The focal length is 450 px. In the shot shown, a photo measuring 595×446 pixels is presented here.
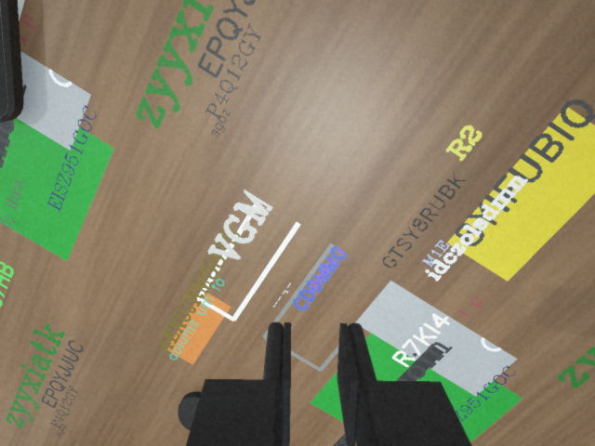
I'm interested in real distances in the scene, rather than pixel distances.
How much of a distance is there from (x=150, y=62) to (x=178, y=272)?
0.286 ft

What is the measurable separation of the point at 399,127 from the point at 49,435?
0.252 meters

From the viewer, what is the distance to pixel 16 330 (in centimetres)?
22.8

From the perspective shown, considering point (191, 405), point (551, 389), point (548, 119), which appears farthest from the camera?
point (191, 405)

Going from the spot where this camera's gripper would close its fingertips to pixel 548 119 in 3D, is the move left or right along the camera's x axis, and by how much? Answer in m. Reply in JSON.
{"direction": "right", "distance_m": 0.079}

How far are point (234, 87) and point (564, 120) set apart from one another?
0.114 meters

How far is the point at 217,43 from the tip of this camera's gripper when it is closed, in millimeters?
109

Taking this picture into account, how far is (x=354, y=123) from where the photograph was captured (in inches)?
6.40

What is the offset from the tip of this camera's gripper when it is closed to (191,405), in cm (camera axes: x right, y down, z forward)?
(-5.7, 5.5, 10.0)

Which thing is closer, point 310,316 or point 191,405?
point 310,316

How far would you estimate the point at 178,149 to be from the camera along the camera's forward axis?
177 mm

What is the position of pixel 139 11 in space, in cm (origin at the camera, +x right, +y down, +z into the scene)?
(-5.5, -7.4, 15.9)

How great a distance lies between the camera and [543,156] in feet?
0.515

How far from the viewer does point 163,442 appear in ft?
0.800

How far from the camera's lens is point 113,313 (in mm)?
214

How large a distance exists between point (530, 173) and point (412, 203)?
0.136ft

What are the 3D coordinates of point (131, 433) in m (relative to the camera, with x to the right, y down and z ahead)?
(-0.089, 0.114, 0.245)

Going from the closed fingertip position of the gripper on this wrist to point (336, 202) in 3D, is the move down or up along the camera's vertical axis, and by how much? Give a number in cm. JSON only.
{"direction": "up", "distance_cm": 4.3}

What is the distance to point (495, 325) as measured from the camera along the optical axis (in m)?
0.186

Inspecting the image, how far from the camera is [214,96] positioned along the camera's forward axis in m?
0.166

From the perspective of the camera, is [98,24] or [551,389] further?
[551,389]

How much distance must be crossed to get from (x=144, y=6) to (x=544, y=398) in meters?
0.223

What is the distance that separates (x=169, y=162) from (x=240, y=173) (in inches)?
1.13

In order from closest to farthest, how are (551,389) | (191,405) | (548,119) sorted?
1. (548,119)
2. (551,389)
3. (191,405)

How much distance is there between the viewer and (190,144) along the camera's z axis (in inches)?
6.90

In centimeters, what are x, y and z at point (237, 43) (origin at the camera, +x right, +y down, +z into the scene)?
(-2.1, -6.3, 15.8)

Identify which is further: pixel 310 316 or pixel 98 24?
pixel 310 316
